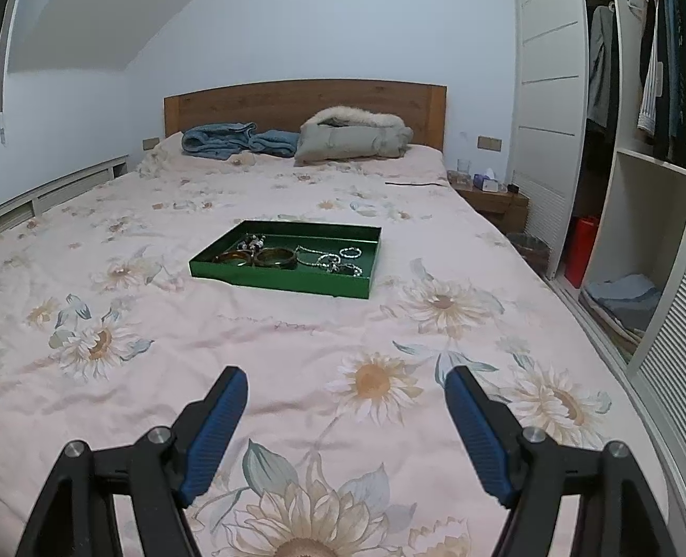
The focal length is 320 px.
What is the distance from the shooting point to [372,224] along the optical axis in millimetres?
752

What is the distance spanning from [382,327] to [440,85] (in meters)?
1.83

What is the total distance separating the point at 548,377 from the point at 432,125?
1.78 meters

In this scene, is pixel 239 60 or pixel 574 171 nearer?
pixel 574 171

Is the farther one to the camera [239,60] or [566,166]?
[239,60]

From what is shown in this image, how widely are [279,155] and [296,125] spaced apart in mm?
363

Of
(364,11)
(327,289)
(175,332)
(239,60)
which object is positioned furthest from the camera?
(239,60)

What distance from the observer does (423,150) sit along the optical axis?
1.53 m

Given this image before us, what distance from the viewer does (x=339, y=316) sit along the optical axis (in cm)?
41.9

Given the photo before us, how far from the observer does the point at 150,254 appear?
1.903 feet

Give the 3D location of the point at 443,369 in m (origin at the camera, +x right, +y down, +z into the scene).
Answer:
(0.106, 0.096, 0.320)

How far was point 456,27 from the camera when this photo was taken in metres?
1.44

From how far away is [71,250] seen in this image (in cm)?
60.9

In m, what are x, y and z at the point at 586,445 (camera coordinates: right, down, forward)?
(0.227, 0.156, 0.207)

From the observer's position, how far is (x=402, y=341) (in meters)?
0.37

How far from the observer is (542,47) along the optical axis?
1171mm

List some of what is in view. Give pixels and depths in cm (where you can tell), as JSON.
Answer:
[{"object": "open wardrobe", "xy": [635, 138]}, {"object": "nightstand", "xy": [496, 196], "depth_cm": 156.1}, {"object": "green tray", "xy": [278, 281], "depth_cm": 47.2}]

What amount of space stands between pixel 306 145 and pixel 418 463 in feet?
4.74
